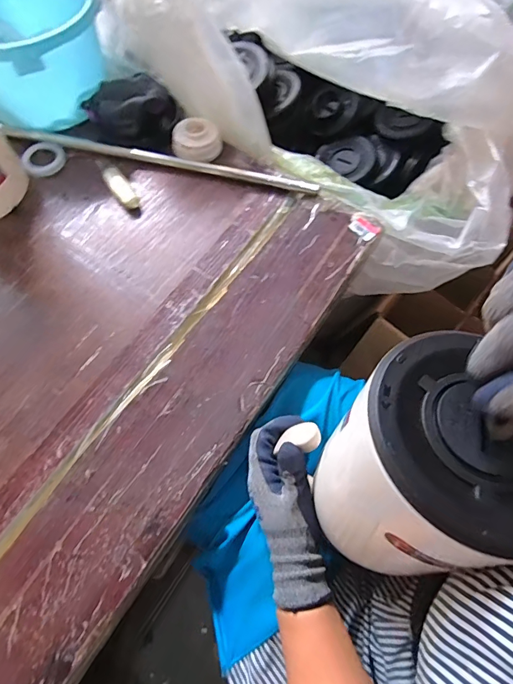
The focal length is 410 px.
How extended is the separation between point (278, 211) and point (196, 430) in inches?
12.56

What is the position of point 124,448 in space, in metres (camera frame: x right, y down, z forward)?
(-0.135, 0.110, 0.418)

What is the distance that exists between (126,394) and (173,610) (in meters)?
0.754

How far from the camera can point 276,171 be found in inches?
23.31

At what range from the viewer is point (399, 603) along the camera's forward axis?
14.16 inches

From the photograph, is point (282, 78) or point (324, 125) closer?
point (282, 78)

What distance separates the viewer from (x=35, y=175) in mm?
575

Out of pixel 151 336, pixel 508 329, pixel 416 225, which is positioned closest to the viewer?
pixel 508 329

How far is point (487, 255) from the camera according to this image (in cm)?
57.8

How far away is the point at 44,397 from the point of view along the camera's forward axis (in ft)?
1.444

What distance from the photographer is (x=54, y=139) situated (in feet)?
1.932

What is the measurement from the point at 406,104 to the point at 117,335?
554mm

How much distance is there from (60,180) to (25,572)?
1.595 feet

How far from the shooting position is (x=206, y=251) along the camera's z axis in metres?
0.528

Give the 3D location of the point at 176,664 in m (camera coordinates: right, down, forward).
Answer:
(-0.167, 0.673, 0.851)

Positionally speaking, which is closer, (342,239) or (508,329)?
(508,329)

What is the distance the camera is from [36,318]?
1.573 ft

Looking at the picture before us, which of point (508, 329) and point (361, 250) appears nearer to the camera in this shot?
point (508, 329)

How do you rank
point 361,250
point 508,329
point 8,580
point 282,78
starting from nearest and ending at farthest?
point 508,329 < point 8,580 < point 361,250 < point 282,78

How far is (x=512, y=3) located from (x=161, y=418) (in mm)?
1533

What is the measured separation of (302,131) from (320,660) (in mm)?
929

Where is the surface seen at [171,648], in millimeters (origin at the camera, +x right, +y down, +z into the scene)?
(-182, 655, 872)

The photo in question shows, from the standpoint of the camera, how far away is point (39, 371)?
17.79 inches
